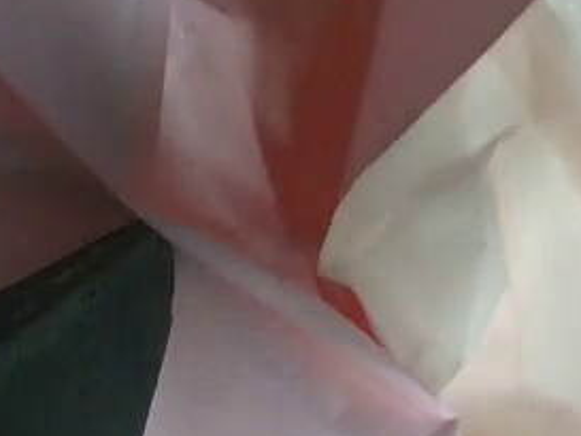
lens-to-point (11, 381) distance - 10 cm
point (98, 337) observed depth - 13 cm
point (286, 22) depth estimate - 16 cm
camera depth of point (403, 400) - 19 cm
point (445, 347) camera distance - 19 cm
